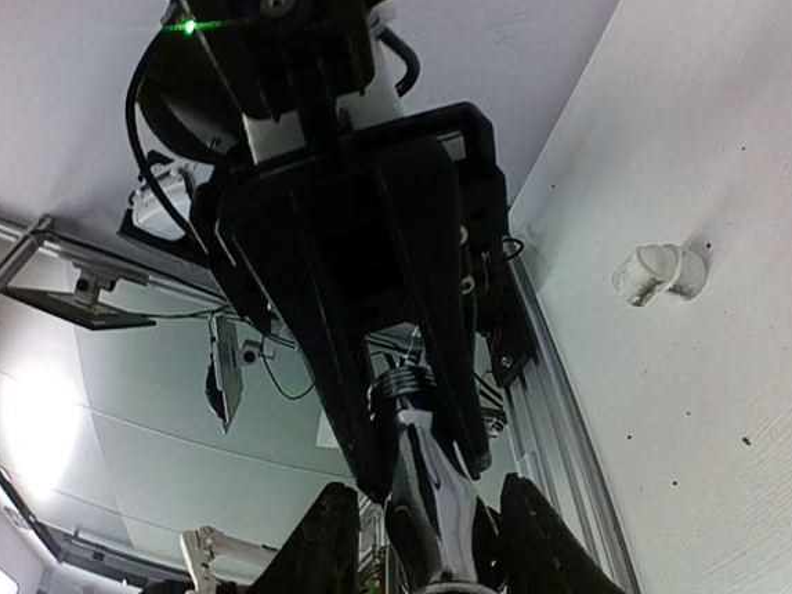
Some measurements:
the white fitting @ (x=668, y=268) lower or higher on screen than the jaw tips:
higher
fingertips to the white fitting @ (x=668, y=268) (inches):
10.7
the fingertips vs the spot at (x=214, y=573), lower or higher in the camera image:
higher
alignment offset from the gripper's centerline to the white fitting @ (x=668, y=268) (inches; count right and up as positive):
[6.6, -2.0]
